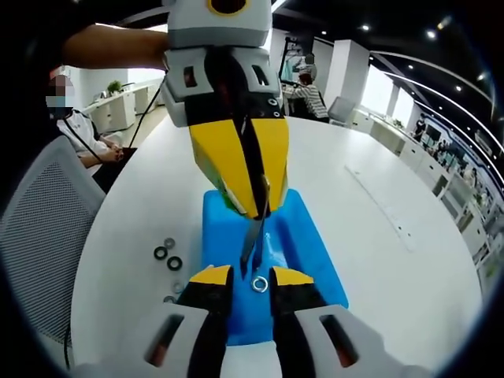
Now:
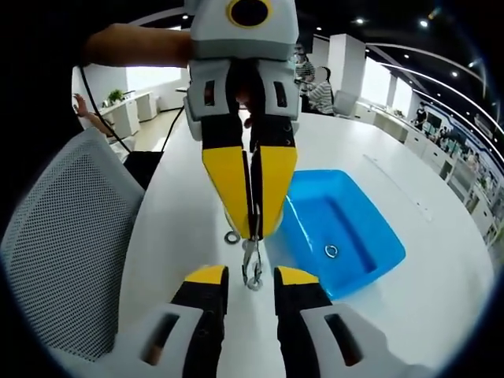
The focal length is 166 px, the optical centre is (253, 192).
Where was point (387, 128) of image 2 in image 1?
[383, 138]
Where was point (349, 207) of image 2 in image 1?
[299, 233]
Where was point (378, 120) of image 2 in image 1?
[375, 128]
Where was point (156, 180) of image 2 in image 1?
[117, 185]
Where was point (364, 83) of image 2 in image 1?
[365, 91]
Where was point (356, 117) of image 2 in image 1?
[353, 124]
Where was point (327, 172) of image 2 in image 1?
hidden
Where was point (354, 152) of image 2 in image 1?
[334, 163]
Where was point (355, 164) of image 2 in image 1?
[331, 177]
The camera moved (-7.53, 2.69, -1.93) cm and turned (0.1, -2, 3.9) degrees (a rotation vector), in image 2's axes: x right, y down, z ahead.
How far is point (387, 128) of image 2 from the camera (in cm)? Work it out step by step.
Same point in image 1: (383, 138)
Lens distortion: too large to triangulate
Depth by eye: about 222.9 cm
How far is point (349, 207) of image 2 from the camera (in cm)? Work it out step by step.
Same point in image 1: (299, 233)
Lens distortion: too large to triangulate
Depth by eye: about 22.3 cm
